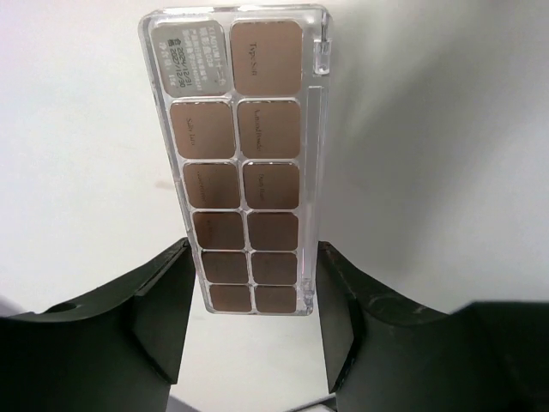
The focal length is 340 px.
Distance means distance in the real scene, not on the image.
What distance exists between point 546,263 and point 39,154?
0.898 ft

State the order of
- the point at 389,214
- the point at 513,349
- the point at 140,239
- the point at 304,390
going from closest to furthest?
the point at 513,349 → the point at 389,214 → the point at 140,239 → the point at 304,390

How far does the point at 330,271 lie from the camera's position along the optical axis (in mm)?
111

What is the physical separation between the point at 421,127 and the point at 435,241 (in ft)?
0.21

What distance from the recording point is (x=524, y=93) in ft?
0.40

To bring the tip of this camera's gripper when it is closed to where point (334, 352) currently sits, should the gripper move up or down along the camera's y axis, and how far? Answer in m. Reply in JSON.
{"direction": "down", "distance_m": 0.027}

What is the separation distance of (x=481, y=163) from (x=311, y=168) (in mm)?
78

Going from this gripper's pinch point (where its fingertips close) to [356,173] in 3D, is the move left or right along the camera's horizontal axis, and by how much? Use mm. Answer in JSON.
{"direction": "right", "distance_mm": 46}

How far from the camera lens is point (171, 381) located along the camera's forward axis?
110 millimetres

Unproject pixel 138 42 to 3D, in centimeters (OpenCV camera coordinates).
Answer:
(-5.4, -7.0, 14.0)

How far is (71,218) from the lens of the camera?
0.22 m

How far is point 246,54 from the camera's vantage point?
96mm

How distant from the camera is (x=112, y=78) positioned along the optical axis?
0.502 ft

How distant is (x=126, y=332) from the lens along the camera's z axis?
3.00 inches

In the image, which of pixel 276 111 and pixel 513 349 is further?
pixel 276 111

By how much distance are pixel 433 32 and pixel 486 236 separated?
9.9cm

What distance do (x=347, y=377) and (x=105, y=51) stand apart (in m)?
0.16

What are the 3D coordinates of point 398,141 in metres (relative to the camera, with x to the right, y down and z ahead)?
(0.055, -0.029, 0.142)

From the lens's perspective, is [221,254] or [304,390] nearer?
[221,254]

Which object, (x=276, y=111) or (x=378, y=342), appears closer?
(x=378, y=342)

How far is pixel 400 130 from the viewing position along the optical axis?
0.14m

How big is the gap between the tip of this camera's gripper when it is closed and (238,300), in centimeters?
2.9

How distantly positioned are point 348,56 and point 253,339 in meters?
0.21

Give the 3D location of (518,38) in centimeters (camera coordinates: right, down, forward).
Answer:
(8.4, -5.8, 11.2)

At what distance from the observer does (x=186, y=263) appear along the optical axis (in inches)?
5.06

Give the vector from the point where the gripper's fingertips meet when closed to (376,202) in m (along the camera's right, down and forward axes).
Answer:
(0.057, -0.020, 0.012)

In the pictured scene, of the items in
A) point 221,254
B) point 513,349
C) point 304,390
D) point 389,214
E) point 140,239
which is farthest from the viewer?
point 304,390
